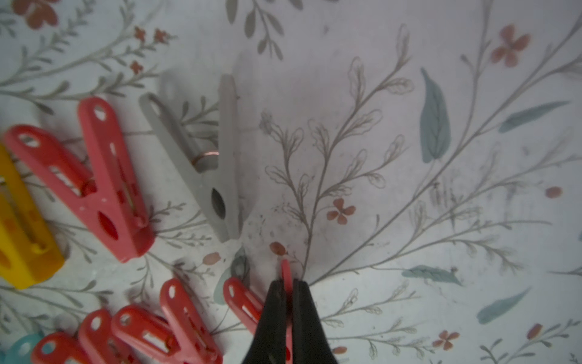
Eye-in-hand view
(1) Work out which of pixel 467,253 and pixel 327,15 is closer to the camera.
Solution: Pixel 327,15.
(2) For this image, is pixel 338,245 less than 60 millimetres away from the camera?
Solution: No.
(3) Estimate the distance from the camera to pixel 277,116.
Solution: 80 millimetres.
(4) Judging from the image, how far is pixel 142,149 from pixel 338,245?
Solution: 93 millimetres.
(5) Taking depth into account, what's the distance between pixel 327,15 and pixel 467,253?
Solution: 122 millimetres.
(6) How far off is pixel 108,287 from whoever took this picture?
Solution: 96 millimetres.
(7) depth of pixel 382,165
Solution: 88 millimetres.
